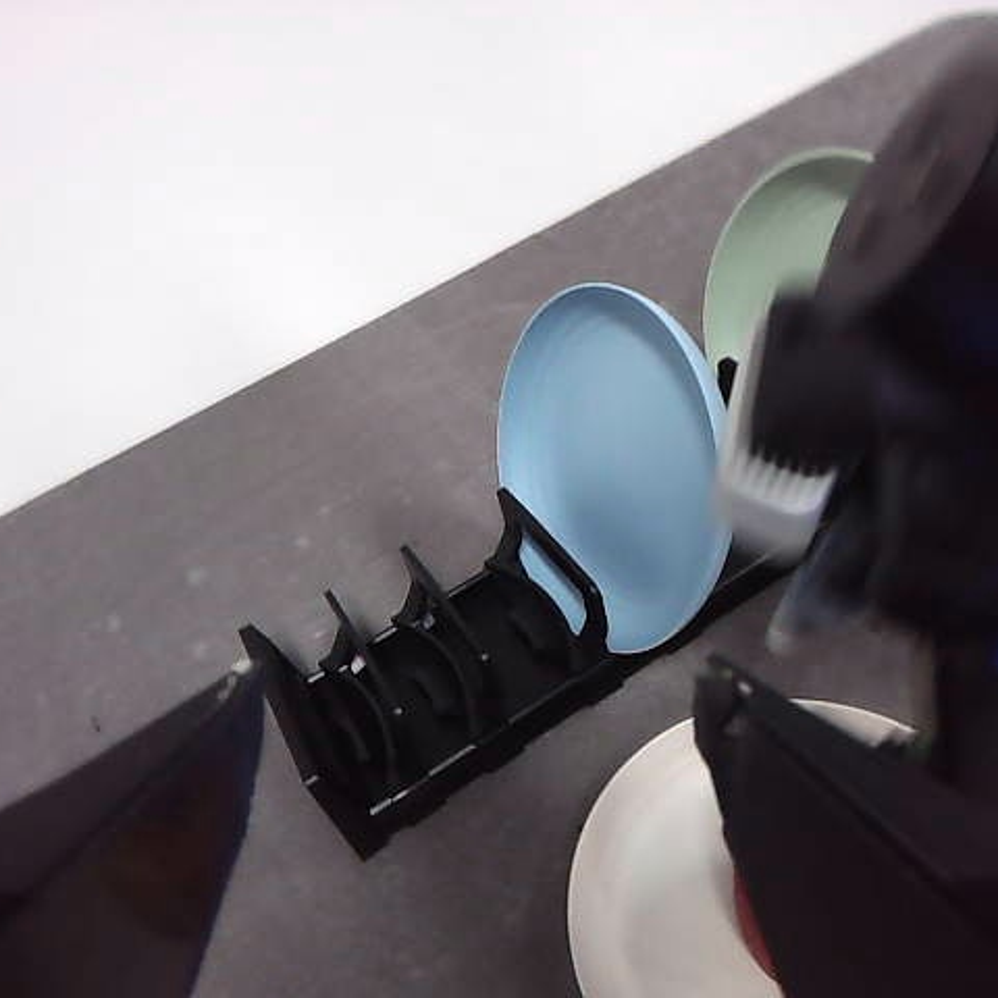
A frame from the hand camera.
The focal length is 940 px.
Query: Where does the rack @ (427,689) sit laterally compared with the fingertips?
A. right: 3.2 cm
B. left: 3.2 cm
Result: B
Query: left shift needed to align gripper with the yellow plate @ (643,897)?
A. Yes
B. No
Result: B
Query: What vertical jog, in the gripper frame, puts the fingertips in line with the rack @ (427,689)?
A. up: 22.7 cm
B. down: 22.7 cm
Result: B
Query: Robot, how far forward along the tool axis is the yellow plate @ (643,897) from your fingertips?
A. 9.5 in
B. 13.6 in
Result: A
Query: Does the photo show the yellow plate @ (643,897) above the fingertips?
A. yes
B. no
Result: B
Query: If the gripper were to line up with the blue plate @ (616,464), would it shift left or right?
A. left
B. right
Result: B
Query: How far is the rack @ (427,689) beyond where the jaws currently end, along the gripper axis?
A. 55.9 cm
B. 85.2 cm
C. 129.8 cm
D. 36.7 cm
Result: D
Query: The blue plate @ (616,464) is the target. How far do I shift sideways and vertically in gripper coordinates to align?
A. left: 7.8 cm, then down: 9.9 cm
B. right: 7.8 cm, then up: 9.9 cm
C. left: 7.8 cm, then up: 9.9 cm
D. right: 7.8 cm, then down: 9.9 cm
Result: D
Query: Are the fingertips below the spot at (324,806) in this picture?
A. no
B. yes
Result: A
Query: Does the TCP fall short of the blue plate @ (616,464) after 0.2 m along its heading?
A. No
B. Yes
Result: B
